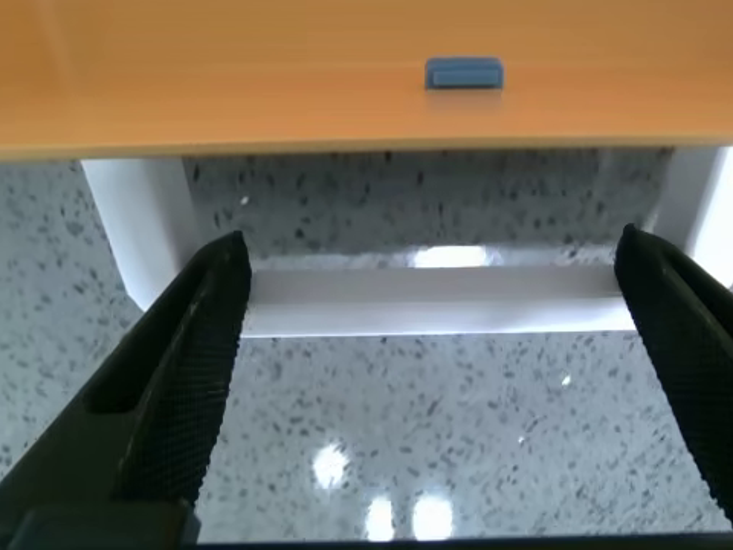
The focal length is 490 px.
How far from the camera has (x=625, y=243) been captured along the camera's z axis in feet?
0.364

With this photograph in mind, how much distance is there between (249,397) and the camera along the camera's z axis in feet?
0.582

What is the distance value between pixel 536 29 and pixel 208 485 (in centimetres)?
19.5

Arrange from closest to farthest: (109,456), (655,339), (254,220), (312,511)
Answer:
(109,456) → (655,339) → (254,220) → (312,511)

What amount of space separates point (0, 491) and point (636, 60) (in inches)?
5.84

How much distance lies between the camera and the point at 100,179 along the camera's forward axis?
109 mm

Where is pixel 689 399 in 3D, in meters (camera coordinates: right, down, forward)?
(0.060, 0.023, 0.087)

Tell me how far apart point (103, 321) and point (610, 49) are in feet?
0.548

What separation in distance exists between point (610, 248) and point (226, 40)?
4.78 inches

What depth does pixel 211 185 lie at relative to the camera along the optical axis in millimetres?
140

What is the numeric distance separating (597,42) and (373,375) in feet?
0.393

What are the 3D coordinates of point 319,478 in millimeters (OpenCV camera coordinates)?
(-18, 81, 198)

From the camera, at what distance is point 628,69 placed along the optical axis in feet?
0.384

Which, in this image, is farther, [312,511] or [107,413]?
[312,511]

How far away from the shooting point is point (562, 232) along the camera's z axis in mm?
145

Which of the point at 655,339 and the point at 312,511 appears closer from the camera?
the point at 655,339

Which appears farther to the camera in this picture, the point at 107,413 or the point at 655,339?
the point at 655,339

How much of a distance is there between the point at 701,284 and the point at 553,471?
13.0 cm

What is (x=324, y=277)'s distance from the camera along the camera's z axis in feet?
0.434

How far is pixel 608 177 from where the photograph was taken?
0.137m

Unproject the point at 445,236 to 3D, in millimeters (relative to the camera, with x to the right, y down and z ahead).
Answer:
(24, -12, 146)

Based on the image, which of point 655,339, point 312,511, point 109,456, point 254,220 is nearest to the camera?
point 109,456

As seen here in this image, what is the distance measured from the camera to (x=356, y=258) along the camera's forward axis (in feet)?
0.494
